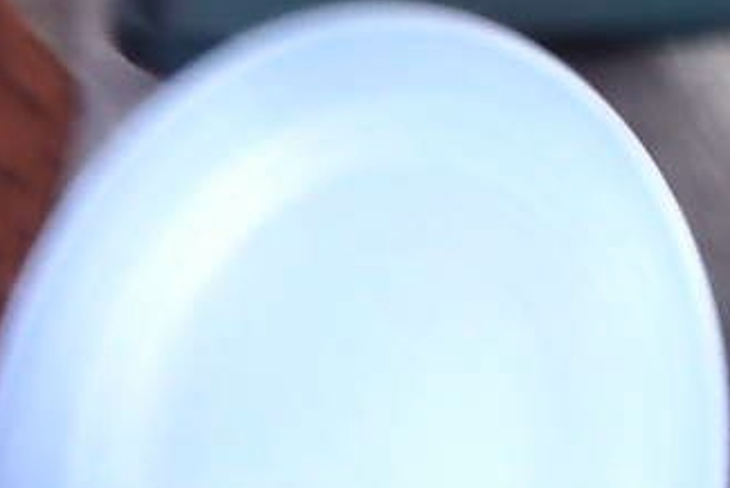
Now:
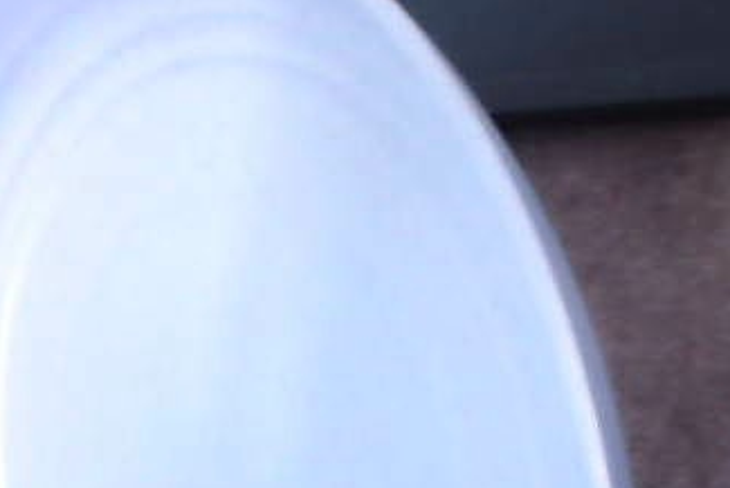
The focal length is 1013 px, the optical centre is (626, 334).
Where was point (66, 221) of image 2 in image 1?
out of view
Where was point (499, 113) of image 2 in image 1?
hidden
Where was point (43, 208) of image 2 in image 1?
out of view
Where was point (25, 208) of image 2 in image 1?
out of view
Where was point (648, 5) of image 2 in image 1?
out of view
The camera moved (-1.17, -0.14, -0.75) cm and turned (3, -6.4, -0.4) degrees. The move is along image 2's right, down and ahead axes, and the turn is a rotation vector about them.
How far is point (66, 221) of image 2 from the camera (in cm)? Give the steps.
Match in image 1: out of view, so can't triangulate
Depth ≈ 19.3 cm
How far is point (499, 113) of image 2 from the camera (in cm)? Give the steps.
Match in image 1: hidden, so can't triangulate
Depth ≈ 27.2 cm
